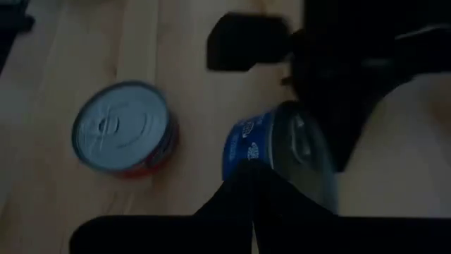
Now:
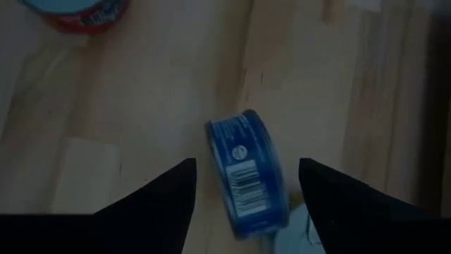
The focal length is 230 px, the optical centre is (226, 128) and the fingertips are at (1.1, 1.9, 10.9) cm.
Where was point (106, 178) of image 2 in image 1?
out of view
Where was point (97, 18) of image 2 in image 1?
[158, 157]
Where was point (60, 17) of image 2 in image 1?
[129, 169]
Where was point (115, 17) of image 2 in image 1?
[171, 149]
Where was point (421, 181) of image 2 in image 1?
out of view
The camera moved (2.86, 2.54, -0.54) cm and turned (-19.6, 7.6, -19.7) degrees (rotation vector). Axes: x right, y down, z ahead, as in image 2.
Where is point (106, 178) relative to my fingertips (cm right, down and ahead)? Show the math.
Same point in image 1: out of view, so can't triangulate
Depth by eye ≈ 19.2 cm
Right of the camera ≈ -10.2 cm
Down from the camera ≈ 4.3 cm
From the fingertips = (right, down, depth) - fingertips = (-10.2, 4.3, 19.2) - (1.1, 1.9, 10.9) = (-11.3, 2.4, 8.3) cm
Would the fingertips close on that exact spot? no
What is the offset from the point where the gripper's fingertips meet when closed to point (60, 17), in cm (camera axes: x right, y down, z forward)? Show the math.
Same point in image 1: (129, 169)
Lens distortion: small
Corrected for the turn = (129, 169) rotated by (19.6, -7.6, 19.7) degrees = (93, 47)
Disparity in x = 93 - 60 = 33 px
Pixels from centre = 93 - 226 = -133 px
Depth = (focal length · move right - pixels from centre · move ahead) / disparity = (230 · 2.86 - (-133) · (-0.54)) / 33 = (657.8 - 71.82) / 33 = 585.98 / 33 = 17.8 cm
Right of the camera ≈ -13.1 cm
Down from the camera ≈ -8.6 cm
From the fingertips = (right, down, depth) - fingertips = (-13.1, -8.6, 17.8) - (1.1, 1.9, 10.9) = (-14.2, -10.5, 6.9) cm
Would the fingertips close on that exact spot? no
